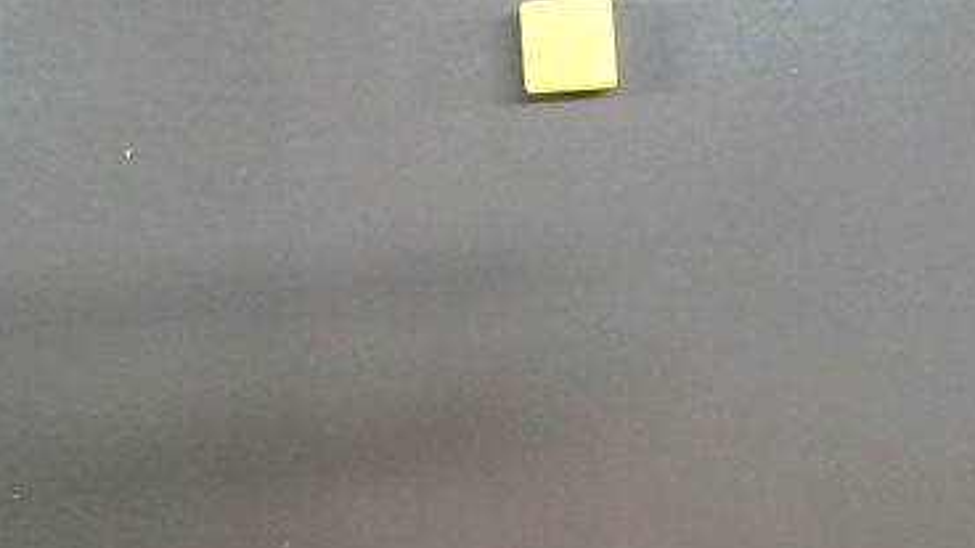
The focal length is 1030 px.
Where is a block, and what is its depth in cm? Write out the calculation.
Pixel: (568, 46)
Edge pixels: (520, 50), (618, 42)
Span in the image = sqrt((618 - 520)**2 + (50 - 42)**2) = 98 px
Actual span ~ 5.3 cm
Depth = focal length * actual span / span in the image = 1030 * 5.3 / 98 = 55.7 cm
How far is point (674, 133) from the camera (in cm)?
60.7
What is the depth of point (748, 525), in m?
0.654
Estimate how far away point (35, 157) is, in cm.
61.7
